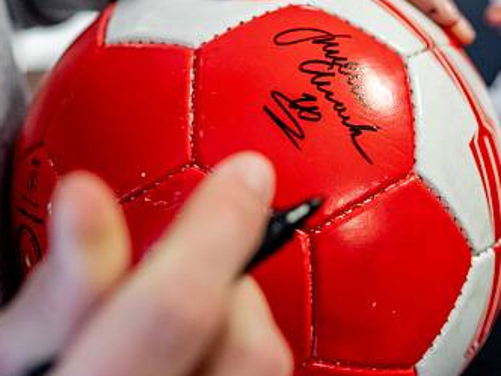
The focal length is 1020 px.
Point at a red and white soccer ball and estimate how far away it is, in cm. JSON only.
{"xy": [320, 141], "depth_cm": 39.0}
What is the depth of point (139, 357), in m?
0.25
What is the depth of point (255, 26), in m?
0.42
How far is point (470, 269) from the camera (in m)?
0.41
